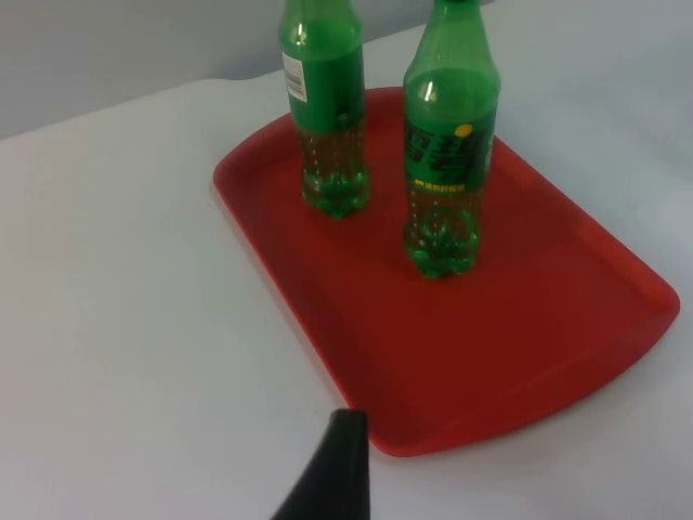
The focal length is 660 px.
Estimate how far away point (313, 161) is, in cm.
54.9
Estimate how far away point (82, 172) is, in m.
0.654
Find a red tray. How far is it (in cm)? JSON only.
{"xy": [450, 363], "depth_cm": 48.0}
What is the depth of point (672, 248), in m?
0.549
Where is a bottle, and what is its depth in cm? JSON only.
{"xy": [450, 80], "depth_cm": 40.4}
